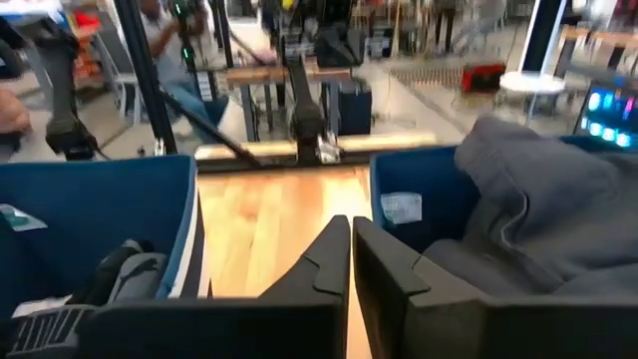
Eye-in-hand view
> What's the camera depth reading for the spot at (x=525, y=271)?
Roughly 261 mm
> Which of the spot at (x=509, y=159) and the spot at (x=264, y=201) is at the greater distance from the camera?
The spot at (x=264, y=201)
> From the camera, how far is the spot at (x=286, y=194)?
Roughly 771 mm
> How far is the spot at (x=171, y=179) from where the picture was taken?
Roughly 369 mm
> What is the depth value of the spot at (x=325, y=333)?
Roughly 34 mm
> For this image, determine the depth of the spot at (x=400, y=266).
Roughly 71 mm
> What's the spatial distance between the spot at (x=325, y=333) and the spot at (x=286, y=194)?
Roughly 741 mm
